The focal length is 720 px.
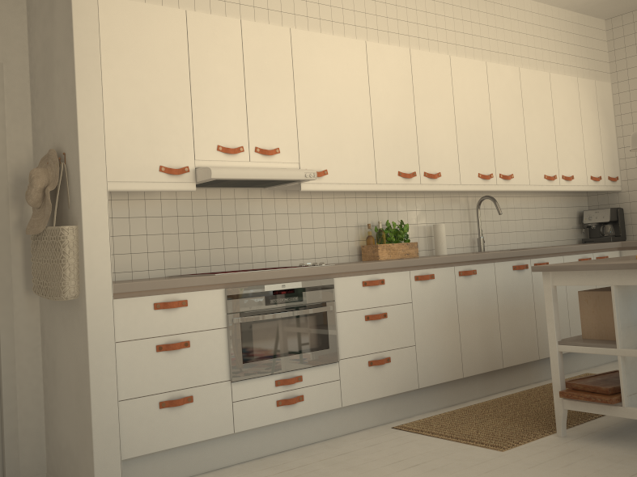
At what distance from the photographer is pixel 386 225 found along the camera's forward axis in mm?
4833

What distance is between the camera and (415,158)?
4733mm

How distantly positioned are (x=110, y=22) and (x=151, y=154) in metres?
0.67

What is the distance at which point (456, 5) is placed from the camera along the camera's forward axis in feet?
16.8

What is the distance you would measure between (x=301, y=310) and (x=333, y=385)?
18.5 inches

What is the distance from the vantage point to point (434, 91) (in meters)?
4.89

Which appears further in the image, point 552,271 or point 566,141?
point 566,141

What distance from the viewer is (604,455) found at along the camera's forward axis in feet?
11.0

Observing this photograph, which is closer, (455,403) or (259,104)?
(259,104)

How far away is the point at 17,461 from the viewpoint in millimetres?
3366

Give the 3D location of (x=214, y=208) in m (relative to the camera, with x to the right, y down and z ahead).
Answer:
(-0.60, -0.18, 4.12)

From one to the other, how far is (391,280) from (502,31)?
2399 mm

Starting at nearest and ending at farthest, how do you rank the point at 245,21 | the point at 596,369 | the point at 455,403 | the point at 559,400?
the point at 559,400, the point at 245,21, the point at 455,403, the point at 596,369

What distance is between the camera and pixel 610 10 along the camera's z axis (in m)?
6.15

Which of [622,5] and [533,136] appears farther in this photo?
[622,5]

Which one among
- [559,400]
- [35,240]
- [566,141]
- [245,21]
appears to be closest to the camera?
[35,240]

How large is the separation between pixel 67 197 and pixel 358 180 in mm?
1860

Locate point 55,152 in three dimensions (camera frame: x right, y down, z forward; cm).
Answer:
(-118, -39, 316)

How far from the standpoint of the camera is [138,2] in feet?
11.6

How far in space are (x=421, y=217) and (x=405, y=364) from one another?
1343 millimetres

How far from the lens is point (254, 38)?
3.97 metres

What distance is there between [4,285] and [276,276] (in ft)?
4.29

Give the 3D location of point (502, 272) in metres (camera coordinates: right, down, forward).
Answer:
(1.23, 0.22, 4.86)
